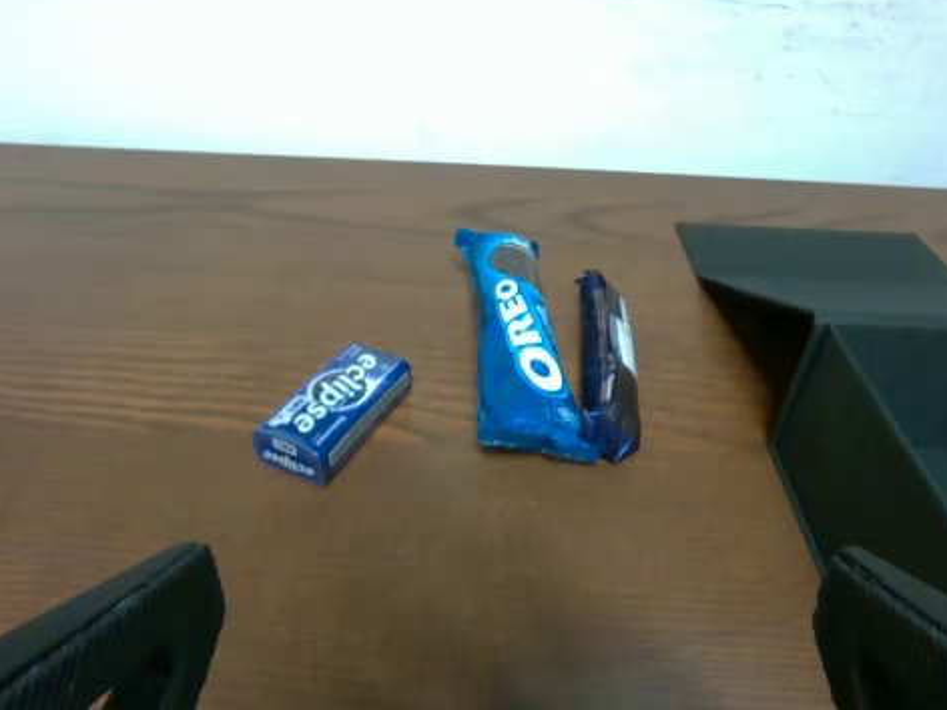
If a scanner moves across this frame right to left, which of the blue Oreo packet @ x=530, y=416 or the small blue Eclipse gum packet @ x=311, y=436 gets scanned earlier? the blue Oreo packet
To centre the small blue Eclipse gum packet @ x=311, y=436 in the photo, should the small blue Eclipse gum packet @ x=311, y=436 be slid left or right, as seen from the camera? right
